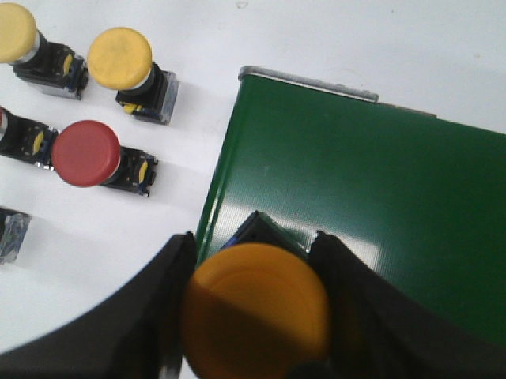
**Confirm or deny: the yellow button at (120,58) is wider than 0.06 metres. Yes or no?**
No

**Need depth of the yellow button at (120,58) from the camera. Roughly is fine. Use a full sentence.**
The yellow button at (120,58) has a depth from the camera of 0.23 metres.

